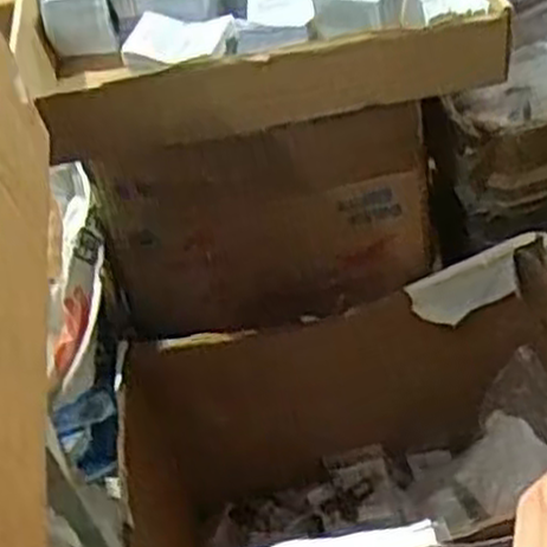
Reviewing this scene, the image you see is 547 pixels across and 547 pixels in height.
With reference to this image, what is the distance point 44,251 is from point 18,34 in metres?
0.475

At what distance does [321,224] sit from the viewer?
82.4 centimetres

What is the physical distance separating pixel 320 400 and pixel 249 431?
0.084 m

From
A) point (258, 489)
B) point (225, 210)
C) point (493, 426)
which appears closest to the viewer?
point (225, 210)

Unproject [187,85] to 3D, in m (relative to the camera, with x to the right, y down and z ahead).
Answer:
(-0.059, -0.129, 0.627)

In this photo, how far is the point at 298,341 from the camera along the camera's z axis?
2.790 feet

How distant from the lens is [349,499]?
0.970 meters

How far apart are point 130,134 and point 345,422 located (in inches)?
17.16

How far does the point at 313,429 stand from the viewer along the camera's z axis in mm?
952

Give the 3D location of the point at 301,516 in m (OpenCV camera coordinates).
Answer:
(0.031, 0.269, 0.983)

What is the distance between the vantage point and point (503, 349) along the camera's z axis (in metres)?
0.910

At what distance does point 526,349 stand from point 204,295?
329 mm

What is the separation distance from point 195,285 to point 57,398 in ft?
0.529

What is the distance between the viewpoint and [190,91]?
629 millimetres

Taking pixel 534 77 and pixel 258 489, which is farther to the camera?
pixel 258 489

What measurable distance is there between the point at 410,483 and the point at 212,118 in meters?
0.494

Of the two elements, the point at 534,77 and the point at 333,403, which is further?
the point at 333,403

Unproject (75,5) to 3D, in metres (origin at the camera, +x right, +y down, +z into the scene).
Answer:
(-0.164, -0.222, 0.763)

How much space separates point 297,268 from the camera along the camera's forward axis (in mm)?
844

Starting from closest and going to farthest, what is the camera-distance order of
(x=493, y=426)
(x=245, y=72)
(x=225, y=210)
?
(x=245, y=72) → (x=225, y=210) → (x=493, y=426)

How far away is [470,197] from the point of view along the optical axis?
85.4cm

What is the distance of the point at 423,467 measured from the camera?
1.035 meters
